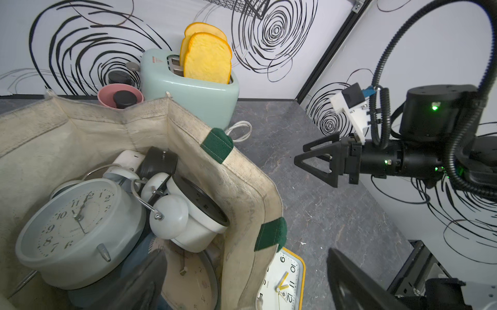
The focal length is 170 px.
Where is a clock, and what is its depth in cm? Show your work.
Position in the image: (80, 235)
Edges: (48, 201), (115, 267)
Span in the image = sqrt((115 - 48)**2 + (267 - 201)**2) = 94 px
Actual span ~ 11.4 cm
Distance = focal length * actual span / span in the image = 170 * 11.4 / 94 = 20.6 cm
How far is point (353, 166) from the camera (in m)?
0.27
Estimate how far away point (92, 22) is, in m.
0.39
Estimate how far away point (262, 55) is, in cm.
64.3
